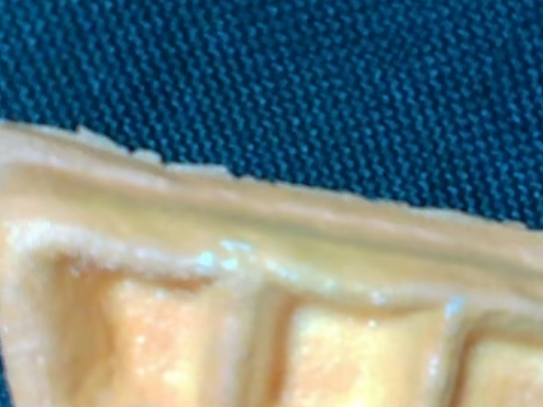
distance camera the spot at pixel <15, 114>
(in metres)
Maybe 0.124 metres.
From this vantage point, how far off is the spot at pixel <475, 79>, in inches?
About 4.8 inches from the camera.
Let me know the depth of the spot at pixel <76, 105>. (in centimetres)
That's 12.4 centimetres.
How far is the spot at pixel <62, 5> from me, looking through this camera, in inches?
The depth is 4.8 inches.
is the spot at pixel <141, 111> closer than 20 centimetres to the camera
yep
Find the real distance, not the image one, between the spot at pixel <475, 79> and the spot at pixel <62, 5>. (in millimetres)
roughly 54 millimetres
